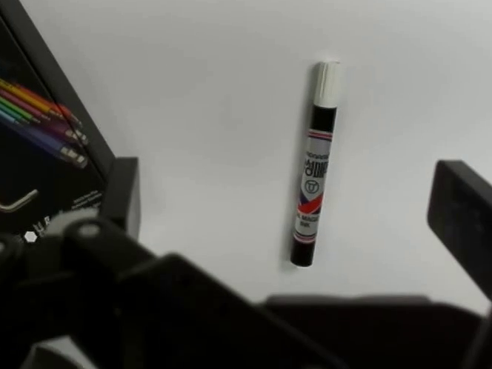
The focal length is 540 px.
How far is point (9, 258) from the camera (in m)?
0.105
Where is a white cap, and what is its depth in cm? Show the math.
Location: (327, 96)
Edge pixels: (326, 108), (330, 61)
Size in the image = √((330 − 326)² + (108 − 61)²) = 47 px
Physical size ≈ 2.9 cm
Depth = focal length × physical size ÷ size in the image = 540 × 2.9 ÷ 47 = 33.3 cm
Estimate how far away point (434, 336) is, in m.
0.088
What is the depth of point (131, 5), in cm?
34.8
